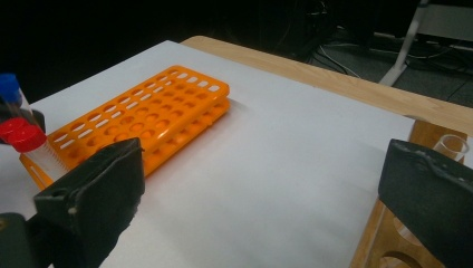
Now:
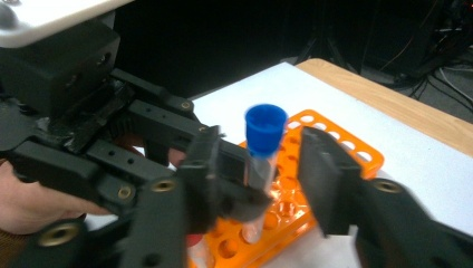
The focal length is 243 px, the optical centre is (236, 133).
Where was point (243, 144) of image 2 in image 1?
[114, 99]
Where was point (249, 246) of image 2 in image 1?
hidden
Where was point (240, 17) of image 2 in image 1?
[132, 12]
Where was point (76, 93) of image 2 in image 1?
out of view
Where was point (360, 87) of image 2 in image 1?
[232, 51]
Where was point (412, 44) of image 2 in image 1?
[292, 26]
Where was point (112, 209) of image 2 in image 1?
out of view
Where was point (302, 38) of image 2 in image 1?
[202, 30]
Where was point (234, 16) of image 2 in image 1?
[125, 11]
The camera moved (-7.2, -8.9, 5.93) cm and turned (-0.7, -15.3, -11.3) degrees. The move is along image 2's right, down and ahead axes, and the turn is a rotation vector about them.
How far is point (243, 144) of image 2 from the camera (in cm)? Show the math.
Same point in image 1: (114, 99)
Lens distortion: small
Without the rotation = (114, 99) rotated by (0.7, 15.3, 11.3) degrees = (195, 84)
Disparity in y = 84 − 144 = -60 px
Pixels from centre = 84 − 133 = -49 px
Depth = (focal length × move down − pixels from centre × move ahead) ÷ disparity = (243 × (-8.9) − (-49) × 5.93) ÷ (-60) = (-2162.7 − (-290.57)) ÷ (-60) = -1872.13 ÷ (-60) = 31.2 cm
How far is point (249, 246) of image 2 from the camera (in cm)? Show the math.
Same point in image 1: hidden, so can't triangulate
Depth by eye ≈ 21.5 cm
